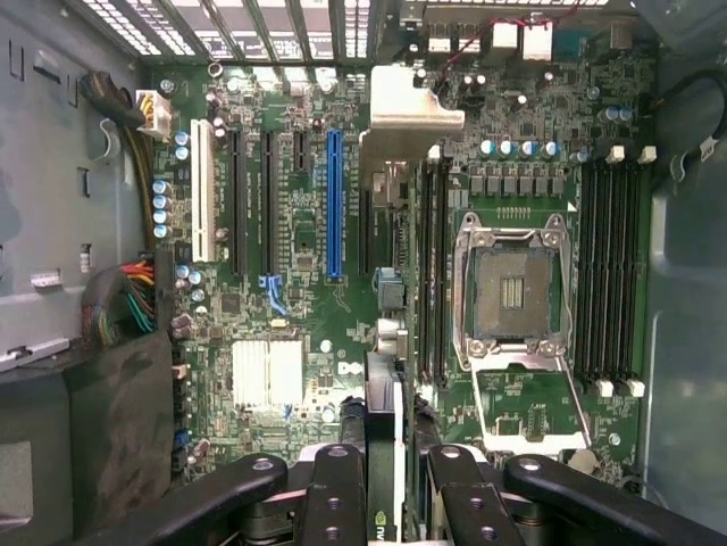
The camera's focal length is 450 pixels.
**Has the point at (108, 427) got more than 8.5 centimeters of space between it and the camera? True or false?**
true

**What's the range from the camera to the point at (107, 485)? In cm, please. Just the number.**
20.0

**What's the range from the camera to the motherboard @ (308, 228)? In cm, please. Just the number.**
28.6

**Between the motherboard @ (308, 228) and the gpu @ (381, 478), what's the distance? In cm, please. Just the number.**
18.7

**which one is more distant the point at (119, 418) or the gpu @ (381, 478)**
point at (119, 418)

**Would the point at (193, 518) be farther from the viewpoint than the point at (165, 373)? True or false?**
false

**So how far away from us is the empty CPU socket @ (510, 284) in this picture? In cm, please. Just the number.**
29.0

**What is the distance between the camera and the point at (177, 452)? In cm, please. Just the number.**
28.7

